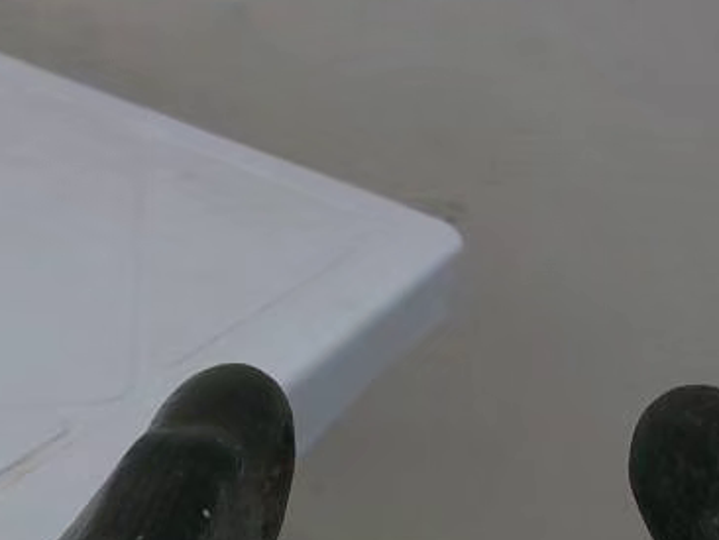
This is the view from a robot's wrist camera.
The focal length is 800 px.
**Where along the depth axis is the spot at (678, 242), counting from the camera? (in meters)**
0.490 m.

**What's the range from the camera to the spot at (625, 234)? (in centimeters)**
50.6 cm.

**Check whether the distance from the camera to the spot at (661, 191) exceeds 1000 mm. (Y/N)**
N.

